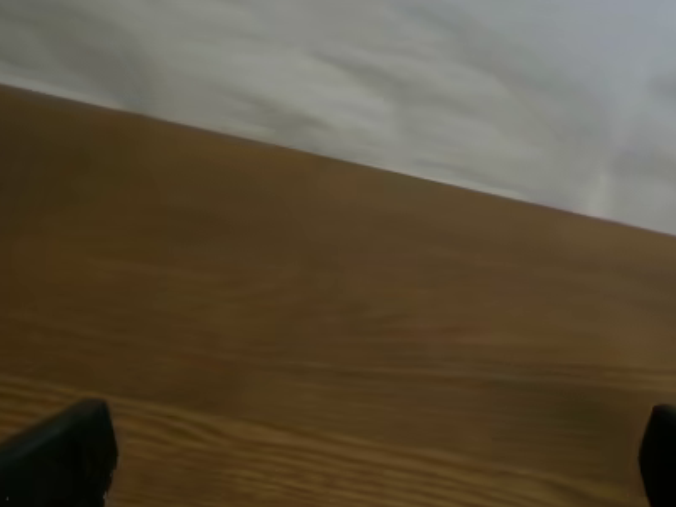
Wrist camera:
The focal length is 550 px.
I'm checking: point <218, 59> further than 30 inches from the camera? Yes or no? No
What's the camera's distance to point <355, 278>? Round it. The z-distance from the camera to point <355, 278> is 18 inches.
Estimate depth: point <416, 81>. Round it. In this image, the depth of point <416, 81> is roughly 23 inches.
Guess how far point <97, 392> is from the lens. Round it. The estimated depth of point <97, 392> from the camera is 12 inches.
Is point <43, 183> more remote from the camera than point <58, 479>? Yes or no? Yes
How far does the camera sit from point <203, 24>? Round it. From the lens, point <203, 24> is about 23 inches away.
